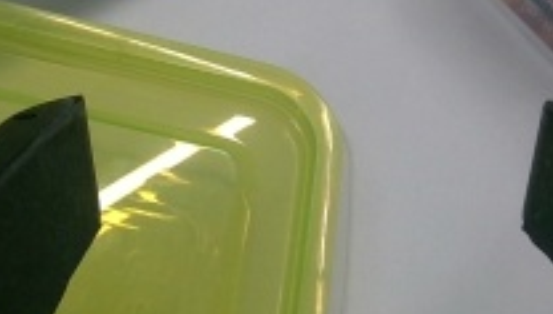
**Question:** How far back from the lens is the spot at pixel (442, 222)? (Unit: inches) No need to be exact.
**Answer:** 8 inches

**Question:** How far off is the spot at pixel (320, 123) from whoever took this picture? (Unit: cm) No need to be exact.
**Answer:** 15 centimetres

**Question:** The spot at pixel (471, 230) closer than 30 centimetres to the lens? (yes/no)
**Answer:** Yes

